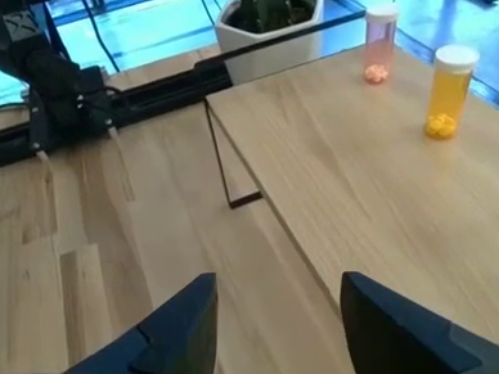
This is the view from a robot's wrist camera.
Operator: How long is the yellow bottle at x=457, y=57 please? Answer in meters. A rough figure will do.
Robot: 0.06 metres or so.
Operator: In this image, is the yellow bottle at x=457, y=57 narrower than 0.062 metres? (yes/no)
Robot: yes
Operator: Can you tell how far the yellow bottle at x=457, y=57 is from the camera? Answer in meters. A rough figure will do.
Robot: That's 0.27 metres.
